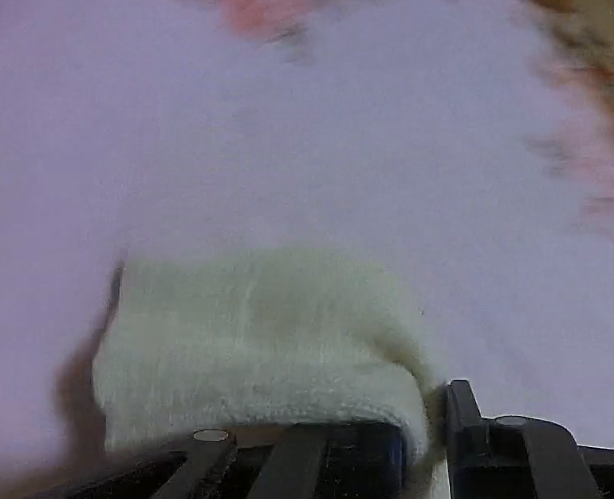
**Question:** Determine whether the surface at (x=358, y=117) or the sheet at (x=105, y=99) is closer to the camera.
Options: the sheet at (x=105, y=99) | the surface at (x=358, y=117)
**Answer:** the sheet at (x=105, y=99)

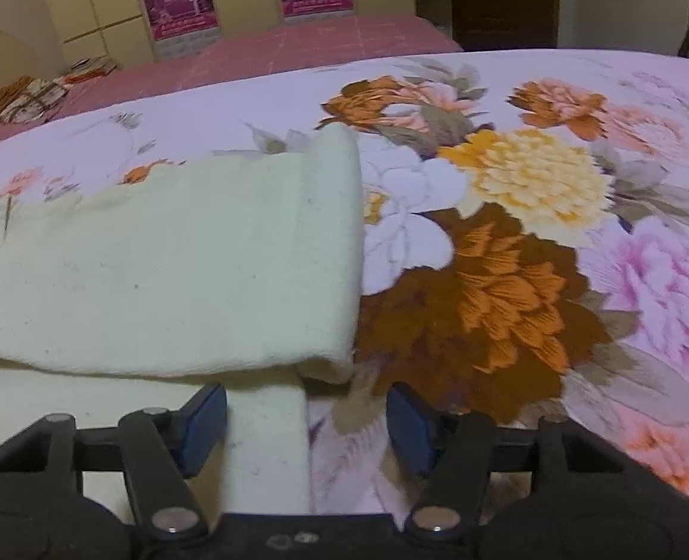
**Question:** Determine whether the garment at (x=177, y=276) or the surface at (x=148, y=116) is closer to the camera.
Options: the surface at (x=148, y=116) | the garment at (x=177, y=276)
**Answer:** the garment at (x=177, y=276)

